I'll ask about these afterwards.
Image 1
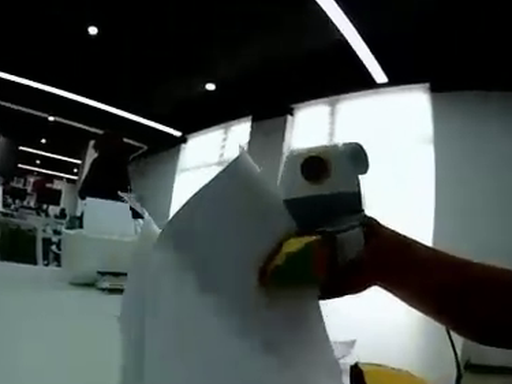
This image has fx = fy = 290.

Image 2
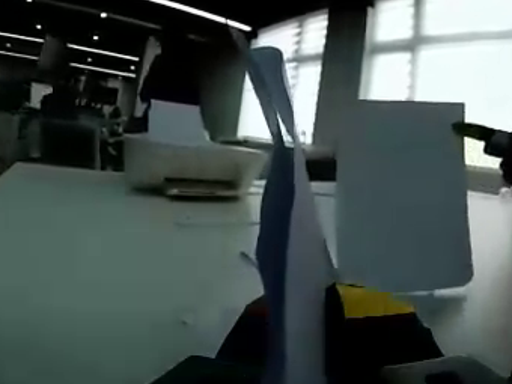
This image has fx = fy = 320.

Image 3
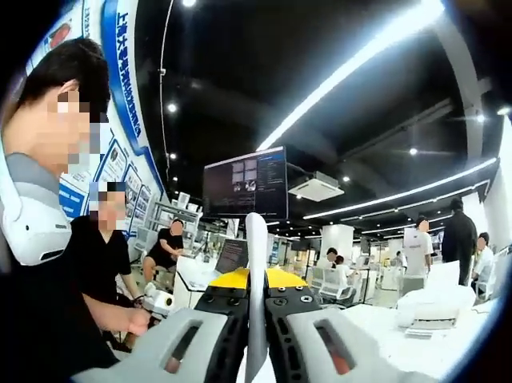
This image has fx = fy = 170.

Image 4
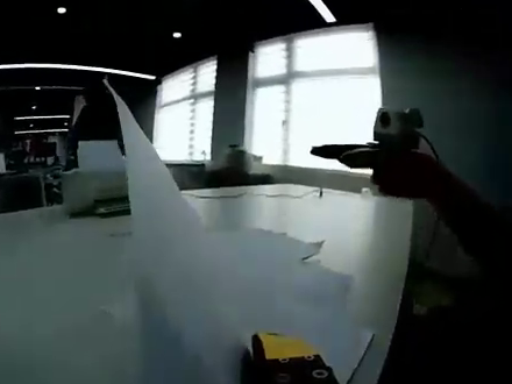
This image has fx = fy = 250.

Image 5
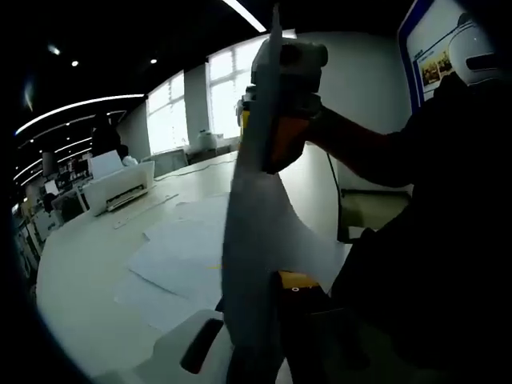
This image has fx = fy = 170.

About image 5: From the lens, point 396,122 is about 1.68 m away.
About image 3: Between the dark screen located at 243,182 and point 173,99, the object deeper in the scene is point 173,99.
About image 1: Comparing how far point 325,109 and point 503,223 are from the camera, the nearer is point 503,223.
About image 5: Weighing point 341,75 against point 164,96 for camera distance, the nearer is point 341,75.
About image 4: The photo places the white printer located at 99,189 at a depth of 0.72 m.
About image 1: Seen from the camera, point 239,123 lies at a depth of 4.17 m.
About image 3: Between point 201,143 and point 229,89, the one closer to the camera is point 229,89.
